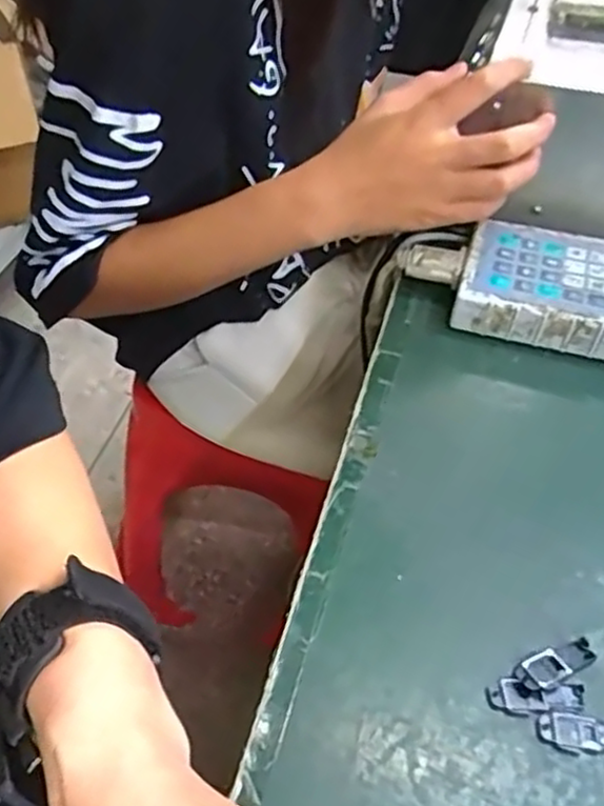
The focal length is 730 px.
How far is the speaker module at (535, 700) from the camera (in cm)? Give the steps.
Edges: (486, 694), (583, 702)
True size ~ 4.2 cm
Apparent size = sqrt((583 - 486)**2 + (702 - 694)**2) = 97 px
Distance = focal length * true size / apparent size = 730 * 4.2 / 97 = 31.6 cm
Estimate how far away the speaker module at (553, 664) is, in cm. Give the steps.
Edges: (520, 682), (590, 644)
True size ~ 3.5 cm
Apparent size = sqrt((590 - 520)**2 + (682 - 644)**2) = 80 px
Distance = focal length * true size / apparent size = 730 * 3.5 / 80 = 31.9 cm
